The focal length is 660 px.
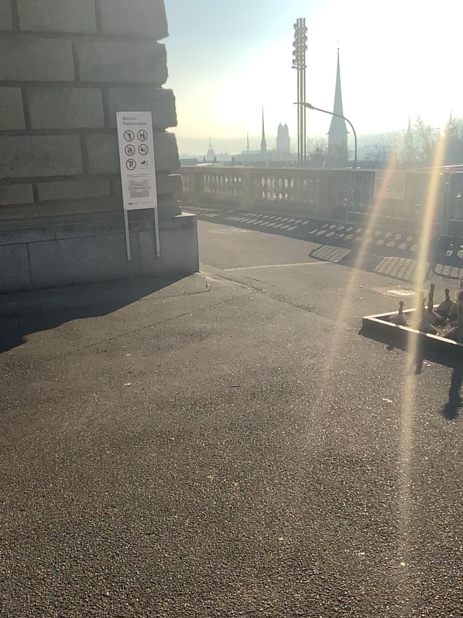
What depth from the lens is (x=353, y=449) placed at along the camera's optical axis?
11.2ft

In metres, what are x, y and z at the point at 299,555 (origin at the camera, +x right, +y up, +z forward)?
(0.26, -0.93, 2.53)

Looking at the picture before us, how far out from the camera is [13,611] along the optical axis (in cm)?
226

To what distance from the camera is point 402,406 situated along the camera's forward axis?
3254 millimetres

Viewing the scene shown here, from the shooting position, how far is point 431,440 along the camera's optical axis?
138 inches

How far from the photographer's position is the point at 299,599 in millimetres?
2289

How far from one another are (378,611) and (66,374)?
289 centimetres

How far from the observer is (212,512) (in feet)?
9.37

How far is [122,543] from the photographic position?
2.63m

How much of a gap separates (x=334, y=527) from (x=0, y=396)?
2.41 m

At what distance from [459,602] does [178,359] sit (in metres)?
2.86

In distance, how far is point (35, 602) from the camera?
2.30 m

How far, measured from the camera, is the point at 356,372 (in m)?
4.54

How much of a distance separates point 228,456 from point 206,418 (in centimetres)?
49

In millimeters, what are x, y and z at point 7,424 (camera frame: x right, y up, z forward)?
(-1276, -660, 3760)

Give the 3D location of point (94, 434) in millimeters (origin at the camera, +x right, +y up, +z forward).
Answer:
(-751, -687, 3636)
